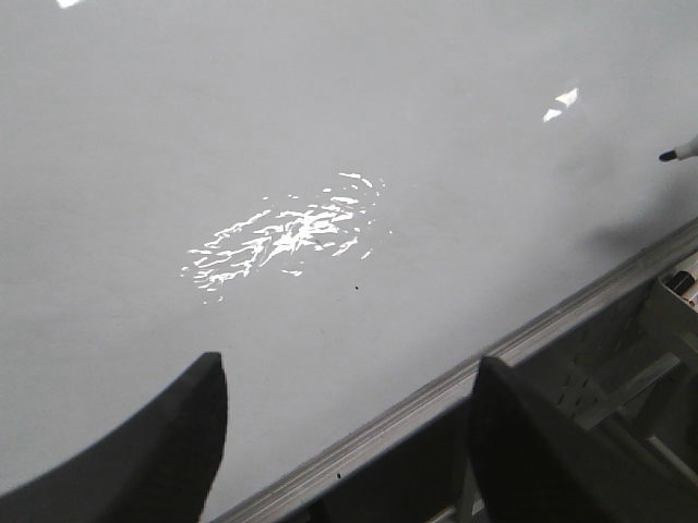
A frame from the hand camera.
Up or down, going by the wrist camera, to point the end effector at the marker near (677, 155)?
=> up
In order to align with the marker near (677, 155), should the arm translate left or right?
=> right
How much further along its pointing direction must the tool tip go to reach the level of the marker near (677, 155)?
=> 182 millimetres
